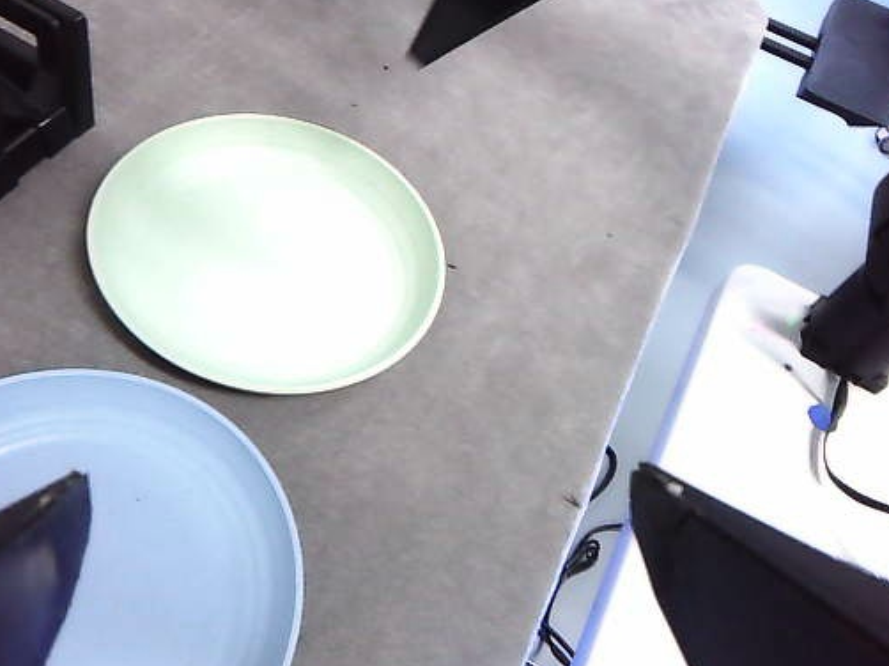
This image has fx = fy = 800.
Question: Would you mind estimating how wide the plate near (268, 255) is?
Answer: 202mm.

Question: Find the distance between the plate near (268, 255) and the camera.
Answer: 474mm.

